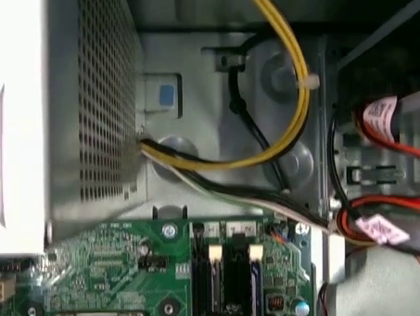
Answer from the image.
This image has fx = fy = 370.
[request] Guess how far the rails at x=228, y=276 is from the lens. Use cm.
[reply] 19.2 centimetres
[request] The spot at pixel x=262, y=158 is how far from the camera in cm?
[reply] 16.5 centimetres
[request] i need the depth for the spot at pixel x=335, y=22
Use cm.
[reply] 20.8 centimetres
